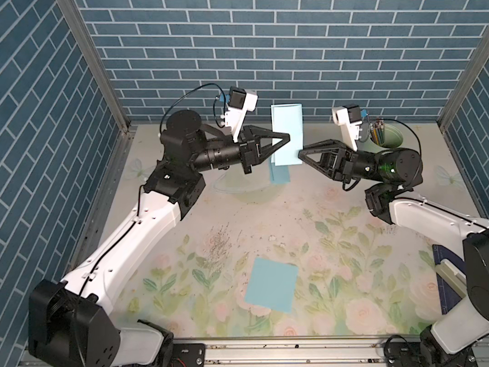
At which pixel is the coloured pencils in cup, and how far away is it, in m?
(376, 128), 0.981 m
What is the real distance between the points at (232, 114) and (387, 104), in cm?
79.0
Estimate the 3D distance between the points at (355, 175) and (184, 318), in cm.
54.0
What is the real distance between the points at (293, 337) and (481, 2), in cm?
100.9
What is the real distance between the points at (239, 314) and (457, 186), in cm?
77.1
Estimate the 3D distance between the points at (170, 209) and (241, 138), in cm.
16.5
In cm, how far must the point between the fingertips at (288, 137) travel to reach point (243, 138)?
10.0
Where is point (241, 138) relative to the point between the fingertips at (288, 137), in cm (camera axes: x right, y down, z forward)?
-8.5, 0.5, -6.3
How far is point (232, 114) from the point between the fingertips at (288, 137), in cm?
12.0
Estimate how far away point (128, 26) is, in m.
0.977
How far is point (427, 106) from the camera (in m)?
1.224
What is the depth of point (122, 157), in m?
1.160
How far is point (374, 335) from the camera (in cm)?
80.2
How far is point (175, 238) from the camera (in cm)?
94.6
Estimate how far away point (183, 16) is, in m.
0.953
